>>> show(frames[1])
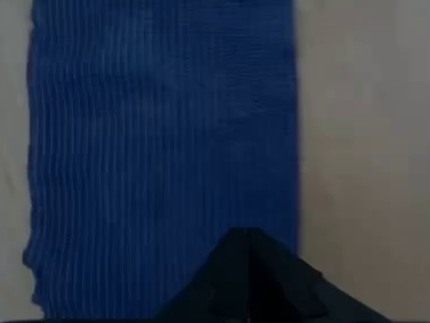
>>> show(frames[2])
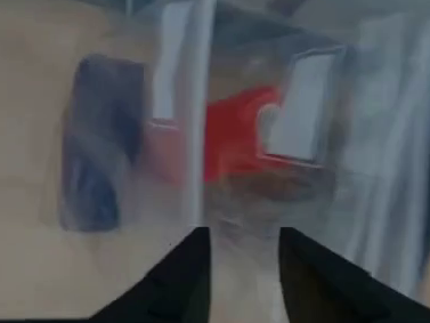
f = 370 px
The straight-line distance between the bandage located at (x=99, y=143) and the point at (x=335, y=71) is 0.168 m.
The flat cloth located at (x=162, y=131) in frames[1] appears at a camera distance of 0.138 m.
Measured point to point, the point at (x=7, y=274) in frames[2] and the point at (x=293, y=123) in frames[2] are 0.232 m apart.
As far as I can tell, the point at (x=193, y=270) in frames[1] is 0.133 m from the camera.
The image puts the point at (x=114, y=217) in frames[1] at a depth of 0.139 m.
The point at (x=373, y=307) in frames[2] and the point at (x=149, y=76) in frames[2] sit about 0.229 m from each other.
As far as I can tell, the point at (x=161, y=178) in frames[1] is 0.137 m from the camera.
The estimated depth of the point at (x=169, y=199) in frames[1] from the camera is 0.137 m.
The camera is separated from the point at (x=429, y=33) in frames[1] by 0.125 m.
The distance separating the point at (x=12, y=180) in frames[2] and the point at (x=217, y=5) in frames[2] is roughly 0.191 m.
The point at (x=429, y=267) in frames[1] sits 0.120 m from the camera.
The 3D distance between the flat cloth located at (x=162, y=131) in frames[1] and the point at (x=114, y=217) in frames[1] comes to 0.037 m.
